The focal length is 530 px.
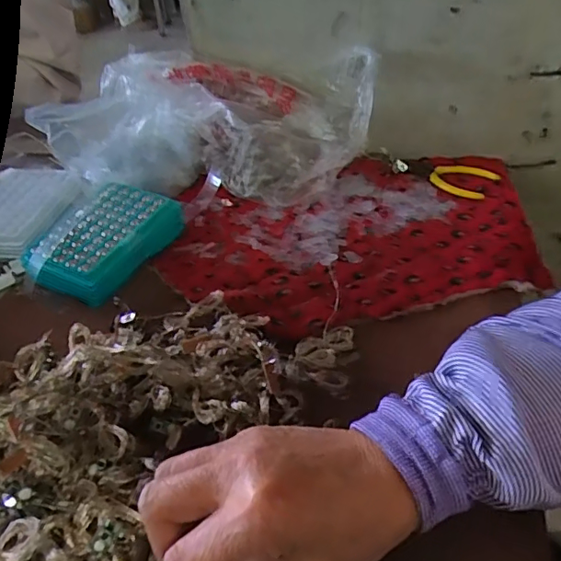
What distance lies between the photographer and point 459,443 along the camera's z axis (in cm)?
26.0

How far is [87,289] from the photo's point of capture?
470mm

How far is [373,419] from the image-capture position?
0.944 feet

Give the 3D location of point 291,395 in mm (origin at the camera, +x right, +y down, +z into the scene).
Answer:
(8, 83, 380)

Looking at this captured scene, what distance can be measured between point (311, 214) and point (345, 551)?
0.355 meters

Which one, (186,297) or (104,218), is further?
(104,218)

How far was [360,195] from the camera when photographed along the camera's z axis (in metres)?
0.562

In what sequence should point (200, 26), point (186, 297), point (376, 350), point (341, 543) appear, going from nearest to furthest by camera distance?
point (341, 543), point (376, 350), point (186, 297), point (200, 26)

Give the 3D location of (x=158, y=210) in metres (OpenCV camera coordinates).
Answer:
(-0.121, -0.070, 0.527)

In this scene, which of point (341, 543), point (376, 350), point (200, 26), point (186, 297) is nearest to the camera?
point (341, 543)

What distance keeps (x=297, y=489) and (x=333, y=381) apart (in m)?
0.148

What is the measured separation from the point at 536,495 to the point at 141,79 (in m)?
0.544

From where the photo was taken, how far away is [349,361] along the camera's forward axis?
40.6 centimetres

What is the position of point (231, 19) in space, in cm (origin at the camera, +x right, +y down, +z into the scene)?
(-5.2, -27.7, 56.4)

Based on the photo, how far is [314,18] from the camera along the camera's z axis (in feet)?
1.794

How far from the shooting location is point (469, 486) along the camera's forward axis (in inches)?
10.29

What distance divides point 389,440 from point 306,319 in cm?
17.1

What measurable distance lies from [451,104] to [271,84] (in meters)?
0.193

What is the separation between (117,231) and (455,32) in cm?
38.2

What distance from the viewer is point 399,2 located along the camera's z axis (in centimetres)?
51.2

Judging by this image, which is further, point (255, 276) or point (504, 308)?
point (255, 276)

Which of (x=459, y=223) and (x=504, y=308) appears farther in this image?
(x=459, y=223)

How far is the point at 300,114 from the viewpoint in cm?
58.8
